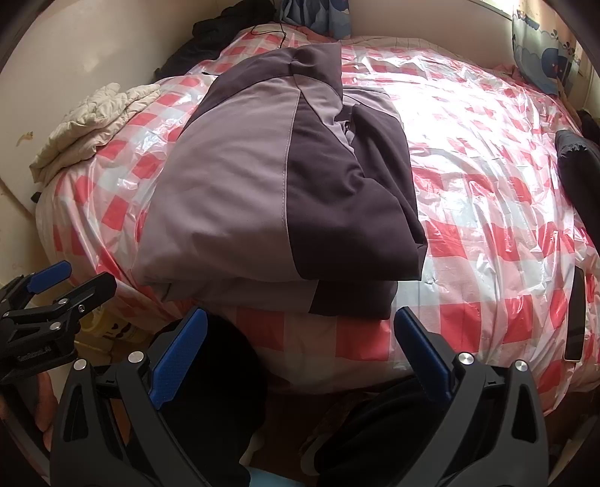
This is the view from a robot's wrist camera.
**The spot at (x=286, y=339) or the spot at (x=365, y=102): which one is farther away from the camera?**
It would be the spot at (x=365, y=102).

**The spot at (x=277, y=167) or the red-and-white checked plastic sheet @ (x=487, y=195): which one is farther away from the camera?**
It would be the red-and-white checked plastic sheet @ (x=487, y=195).

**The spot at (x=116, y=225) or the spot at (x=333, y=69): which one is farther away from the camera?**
It would be the spot at (x=116, y=225).

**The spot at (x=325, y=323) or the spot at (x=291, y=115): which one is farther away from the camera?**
It would be the spot at (x=325, y=323).

